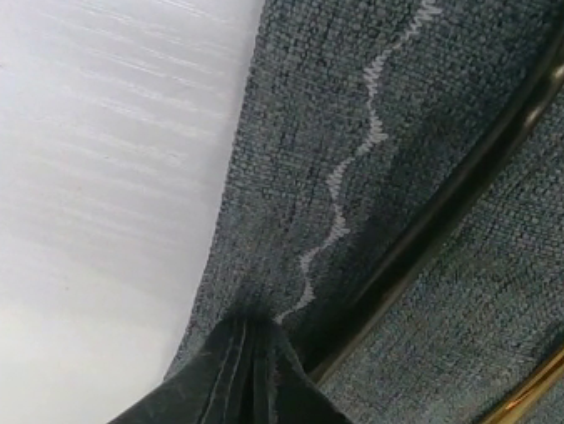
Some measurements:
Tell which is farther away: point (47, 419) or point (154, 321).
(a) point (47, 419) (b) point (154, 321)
(a) point (47, 419)

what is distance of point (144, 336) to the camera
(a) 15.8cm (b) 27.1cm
(a) 15.8cm

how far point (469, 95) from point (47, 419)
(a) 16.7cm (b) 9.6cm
(a) 16.7cm

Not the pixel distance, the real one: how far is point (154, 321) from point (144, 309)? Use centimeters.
0.4cm.

